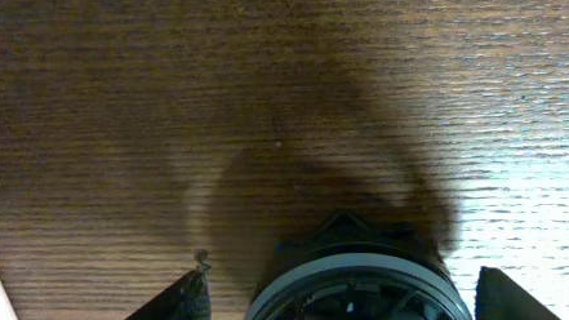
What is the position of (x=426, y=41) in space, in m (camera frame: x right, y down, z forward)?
(0.030, -0.025, 0.085)

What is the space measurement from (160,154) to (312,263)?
0.147 feet

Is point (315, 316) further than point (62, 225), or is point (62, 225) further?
point (62, 225)

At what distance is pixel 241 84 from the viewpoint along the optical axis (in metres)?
0.093

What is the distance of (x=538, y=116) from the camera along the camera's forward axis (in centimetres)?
8.8

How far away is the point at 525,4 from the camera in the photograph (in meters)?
0.080

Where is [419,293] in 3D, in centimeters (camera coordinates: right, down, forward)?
(2.7, 2.7, 8.2)

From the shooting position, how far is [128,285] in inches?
4.68

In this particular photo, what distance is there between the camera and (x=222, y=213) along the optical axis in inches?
4.20

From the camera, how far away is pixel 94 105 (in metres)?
0.100

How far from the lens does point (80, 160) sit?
10.5cm

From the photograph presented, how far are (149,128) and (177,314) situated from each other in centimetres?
4.2

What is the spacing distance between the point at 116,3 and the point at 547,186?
106mm

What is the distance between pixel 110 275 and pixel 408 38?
0.097m

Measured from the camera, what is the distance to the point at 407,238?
101mm

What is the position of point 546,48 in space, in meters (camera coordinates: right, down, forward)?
(0.056, -0.024, 0.082)

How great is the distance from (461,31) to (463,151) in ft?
0.090

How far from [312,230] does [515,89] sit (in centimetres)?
5.8

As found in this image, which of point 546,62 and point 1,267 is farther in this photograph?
point 1,267

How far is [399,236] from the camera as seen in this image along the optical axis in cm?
10.1

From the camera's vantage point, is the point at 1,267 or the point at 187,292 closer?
the point at 187,292
